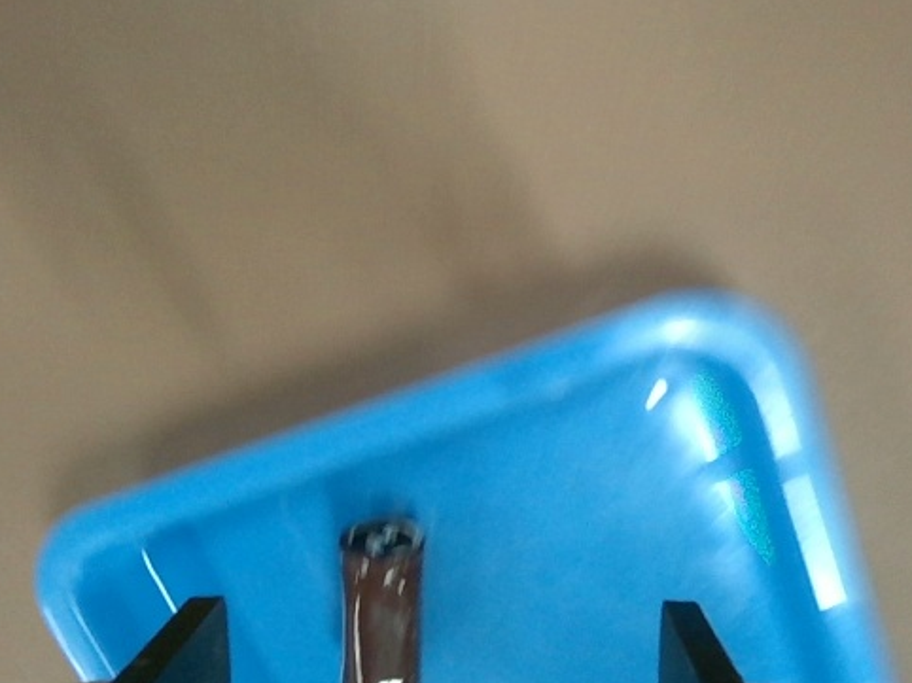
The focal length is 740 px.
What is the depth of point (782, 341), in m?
0.240
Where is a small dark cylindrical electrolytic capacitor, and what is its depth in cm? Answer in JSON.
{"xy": [383, 615], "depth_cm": 23.7}
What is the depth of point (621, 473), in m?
0.248
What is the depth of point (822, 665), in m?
0.252
